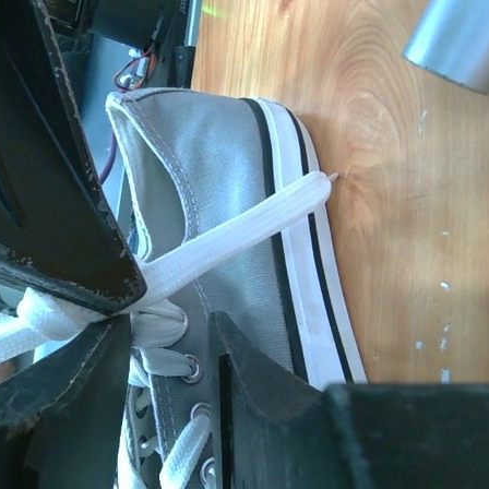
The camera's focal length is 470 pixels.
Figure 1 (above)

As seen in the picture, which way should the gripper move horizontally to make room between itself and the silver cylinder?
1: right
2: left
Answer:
2
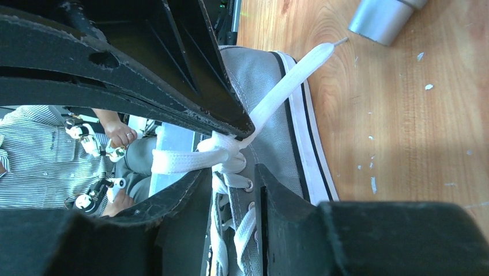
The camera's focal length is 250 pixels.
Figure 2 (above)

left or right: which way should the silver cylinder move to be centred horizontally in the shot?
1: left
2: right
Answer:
1
